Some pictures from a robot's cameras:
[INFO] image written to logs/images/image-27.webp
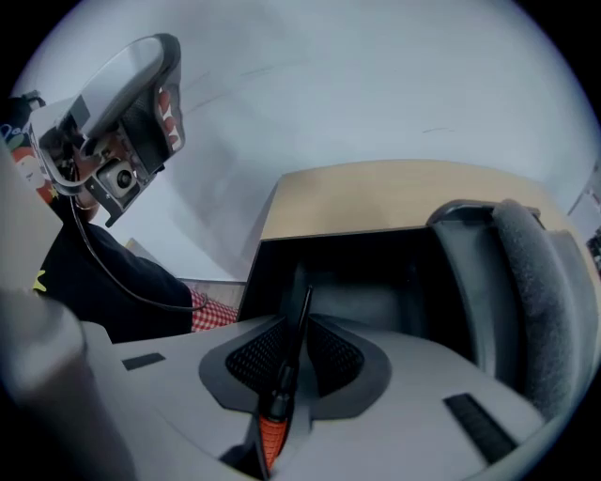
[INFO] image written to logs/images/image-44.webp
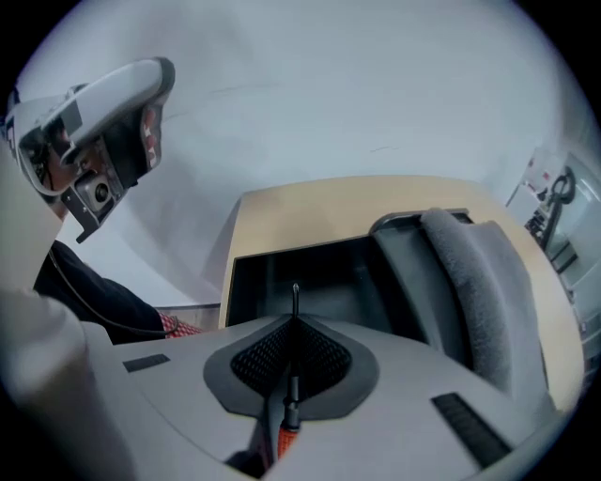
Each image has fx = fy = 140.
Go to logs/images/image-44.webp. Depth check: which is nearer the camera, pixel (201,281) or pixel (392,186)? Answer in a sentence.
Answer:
Pixel (392,186) sits closer.
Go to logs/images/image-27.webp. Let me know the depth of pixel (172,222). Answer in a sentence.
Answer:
It's roughly 56.8 cm from the lens.
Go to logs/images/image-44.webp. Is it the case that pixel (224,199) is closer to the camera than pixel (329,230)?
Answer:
No.
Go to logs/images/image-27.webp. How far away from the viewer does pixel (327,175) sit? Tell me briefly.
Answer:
Looks like 28.7 cm.
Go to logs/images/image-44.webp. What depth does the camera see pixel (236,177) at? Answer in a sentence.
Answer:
That's 32.3 cm.
